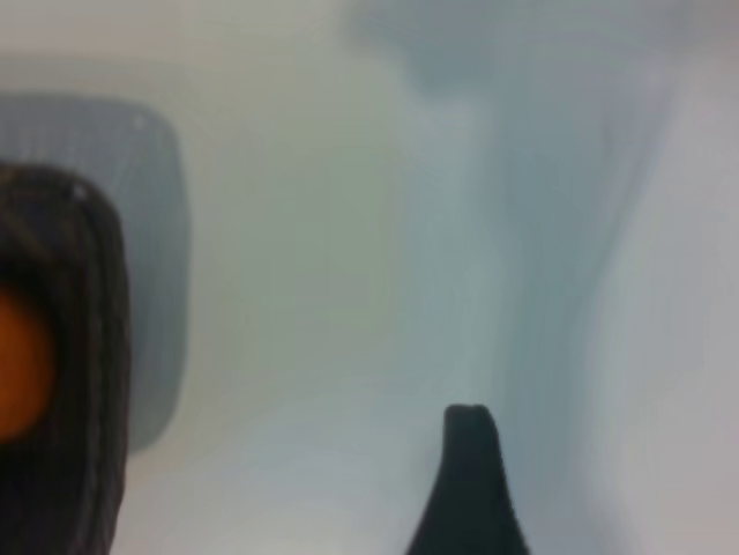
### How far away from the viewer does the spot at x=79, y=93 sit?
14.4 inches

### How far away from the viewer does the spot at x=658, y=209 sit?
14.4 inches

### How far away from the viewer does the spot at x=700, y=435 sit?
14.2 inches

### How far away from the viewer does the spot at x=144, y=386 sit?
14.0 inches

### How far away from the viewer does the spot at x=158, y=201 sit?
14.2 inches

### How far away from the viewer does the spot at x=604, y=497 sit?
14.0 inches

